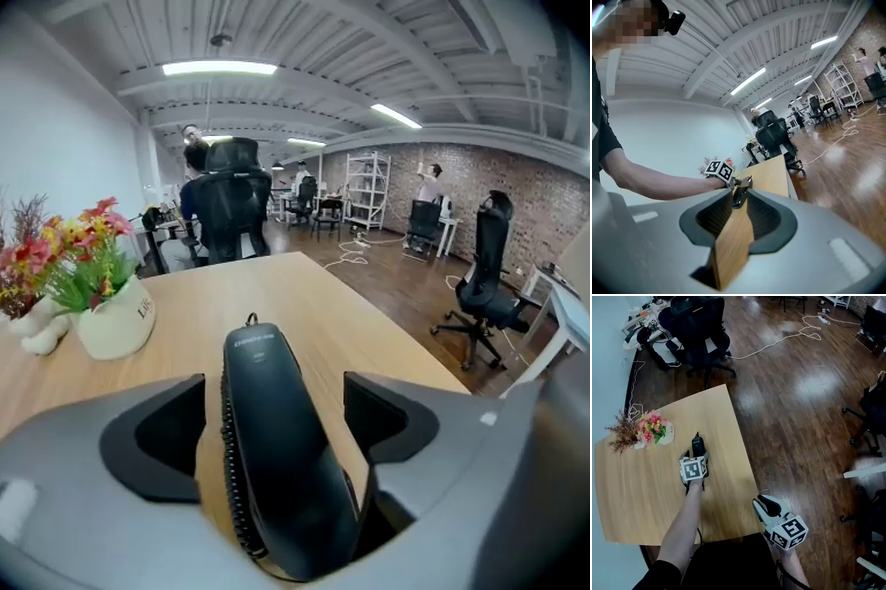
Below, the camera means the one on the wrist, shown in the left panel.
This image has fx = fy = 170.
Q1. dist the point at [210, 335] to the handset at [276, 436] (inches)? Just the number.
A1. 6.6

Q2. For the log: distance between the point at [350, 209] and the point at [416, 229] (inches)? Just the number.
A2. 70.4

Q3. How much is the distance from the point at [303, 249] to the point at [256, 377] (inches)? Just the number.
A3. 109.3

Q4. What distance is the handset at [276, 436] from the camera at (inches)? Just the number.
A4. 3.3

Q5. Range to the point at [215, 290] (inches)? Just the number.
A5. 11.9

